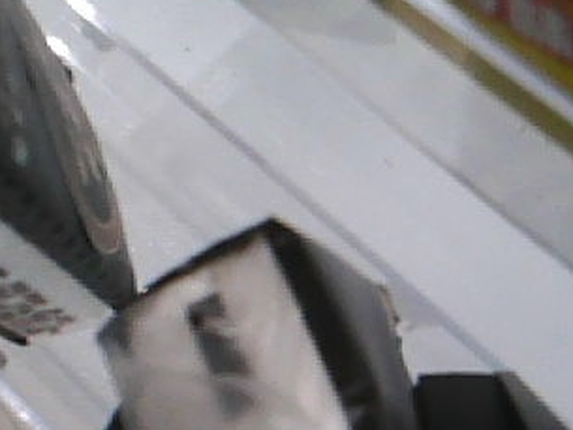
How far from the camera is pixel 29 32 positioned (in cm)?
13.1

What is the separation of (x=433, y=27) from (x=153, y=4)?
0.618ft

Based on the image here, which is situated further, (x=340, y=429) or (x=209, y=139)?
(x=209, y=139)

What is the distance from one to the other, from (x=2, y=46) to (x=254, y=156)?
151mm

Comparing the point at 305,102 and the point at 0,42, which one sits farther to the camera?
the point at 305,102

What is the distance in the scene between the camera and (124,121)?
0.872 ft

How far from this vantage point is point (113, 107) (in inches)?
10.52

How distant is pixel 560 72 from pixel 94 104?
0.20 metres

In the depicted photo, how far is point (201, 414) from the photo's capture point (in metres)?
0.09

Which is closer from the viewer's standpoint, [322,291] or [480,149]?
[322,291]

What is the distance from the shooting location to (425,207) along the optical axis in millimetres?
255

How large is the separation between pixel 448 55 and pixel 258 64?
168 millimetres

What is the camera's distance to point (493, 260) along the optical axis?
0.25 metres

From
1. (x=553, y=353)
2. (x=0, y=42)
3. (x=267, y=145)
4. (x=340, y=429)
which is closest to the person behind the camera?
(x=340, y=429)

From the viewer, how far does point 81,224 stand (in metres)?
0.13

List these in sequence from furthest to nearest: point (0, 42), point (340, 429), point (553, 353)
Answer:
point (553, 353) → point (0, 42) → point (340, 429)

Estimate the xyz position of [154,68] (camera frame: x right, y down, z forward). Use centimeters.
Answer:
(-3.8, -4.3, 27.1)

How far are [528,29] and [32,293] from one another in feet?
0.29

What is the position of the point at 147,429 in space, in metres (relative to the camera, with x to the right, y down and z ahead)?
(-0.013, 0.020, 0.089)

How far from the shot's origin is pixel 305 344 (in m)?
0.09

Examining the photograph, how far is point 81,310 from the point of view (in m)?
0.16

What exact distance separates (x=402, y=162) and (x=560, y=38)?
0.17m

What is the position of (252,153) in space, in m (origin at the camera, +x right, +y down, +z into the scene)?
(-0.010, -0.018, 0.261)
